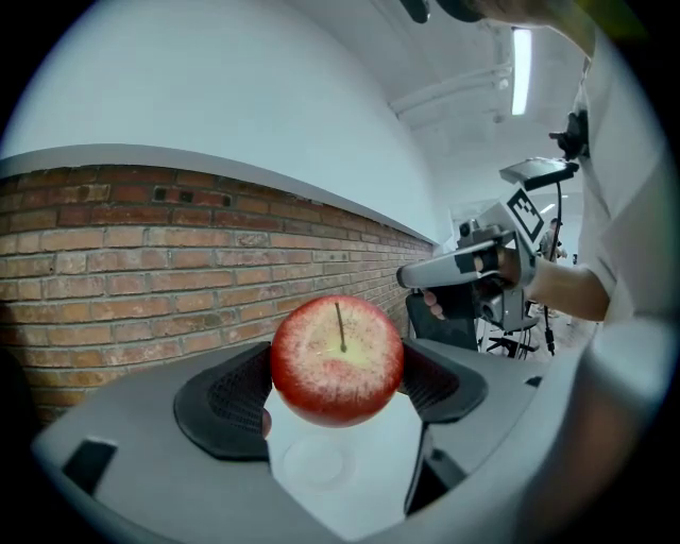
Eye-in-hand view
In this image, the depth of the apple at pixel <339, 358> is roughly 63 mm.
The vector from pixel <361, 295> to the apple at pixel <339, 358> has a length of 832 mm.
Measured in 3D, the distance from pixel <374, 218> to pixel <392, 136> is 877 mm.
The camera's distance to pixel <472, 303> comes out to 150 mm.
